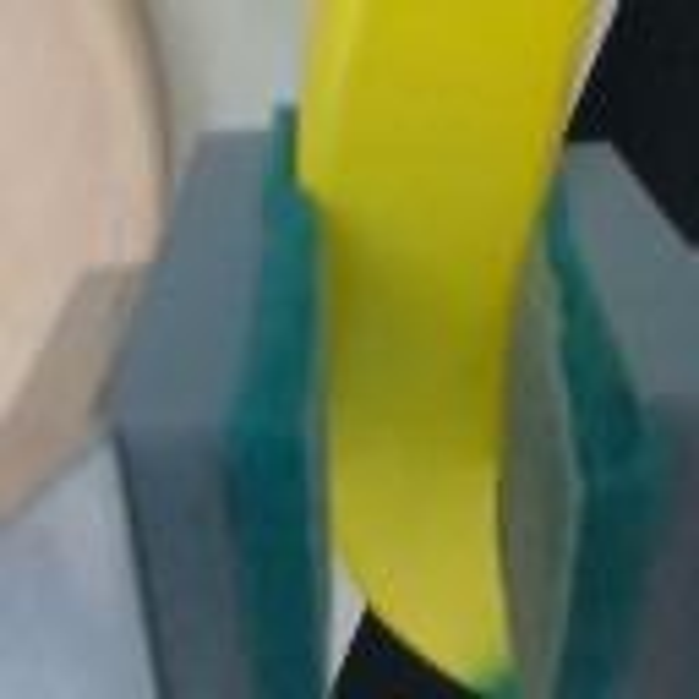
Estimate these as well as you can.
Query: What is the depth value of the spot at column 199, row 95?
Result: 6 in.
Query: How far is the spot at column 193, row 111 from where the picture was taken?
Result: 6 in.
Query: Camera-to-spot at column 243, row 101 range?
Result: 6 in.
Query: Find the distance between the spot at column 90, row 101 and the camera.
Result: 6 in.
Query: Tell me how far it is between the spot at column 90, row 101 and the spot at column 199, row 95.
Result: 1 in.
